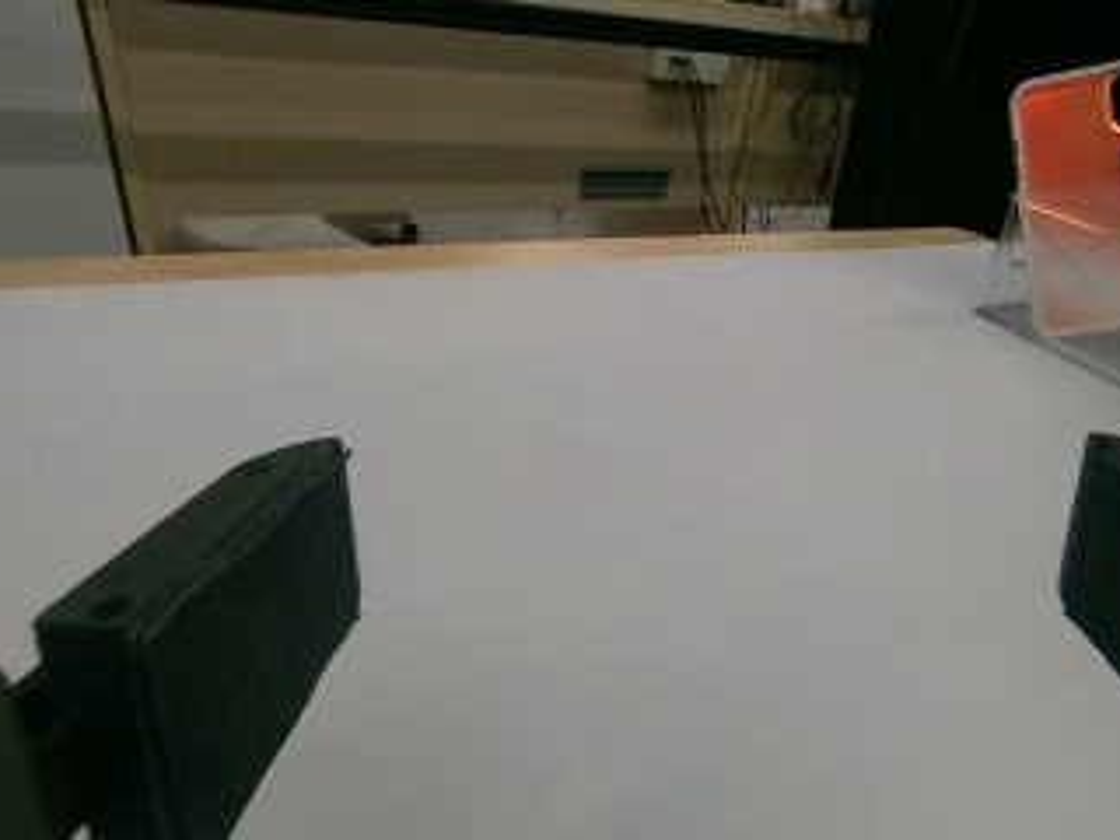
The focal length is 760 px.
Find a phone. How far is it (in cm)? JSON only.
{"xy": [1093, 218], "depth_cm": 42.3}
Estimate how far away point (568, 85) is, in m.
1.440
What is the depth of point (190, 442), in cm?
25.7
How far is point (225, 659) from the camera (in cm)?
6.4
